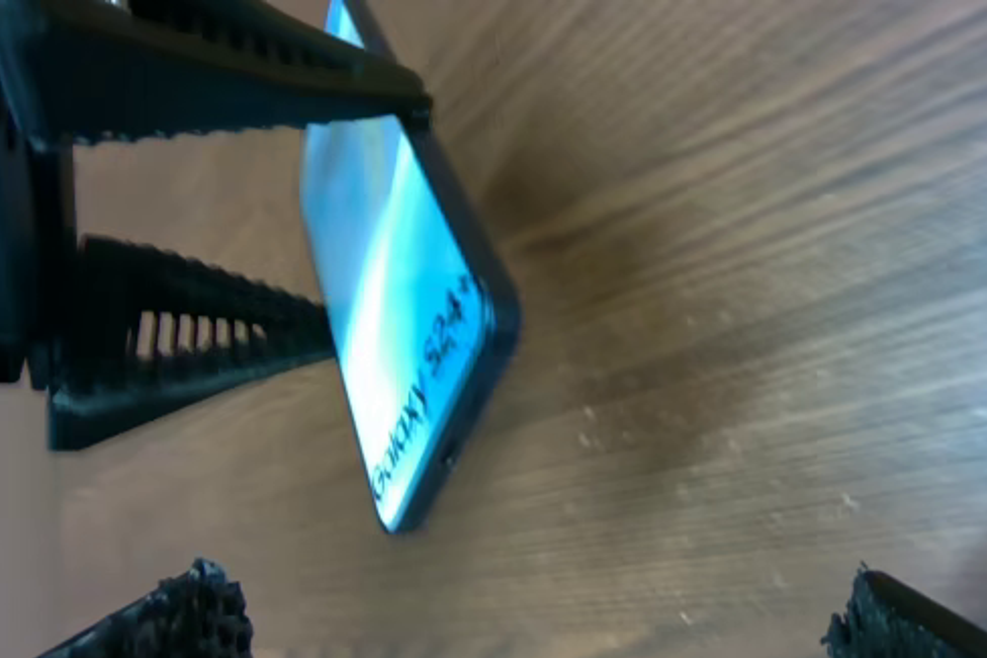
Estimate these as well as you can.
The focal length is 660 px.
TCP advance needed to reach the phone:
2.4 inches
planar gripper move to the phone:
1.1 inches left; 1.0 inches up
